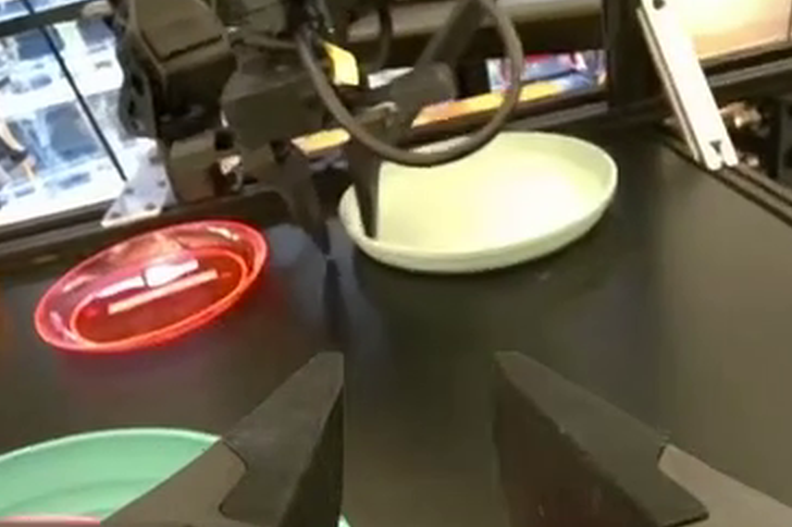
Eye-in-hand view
Forward gap along the gripper's pointing direction between gripper tips and the green plate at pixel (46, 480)? In m, please. Use a full sentence.

Along the tool axis, the green plate sits beyond the tool tip by 0.136 meters.

Which way should you move, and how far in each direction, so you point directly at the green plate? In m, please. Use a full sentence.

In the plane perpendicular to the gripper's axis, the tool must move to align with the green plate by 0.132 meters to the left and 0.124 meters down.

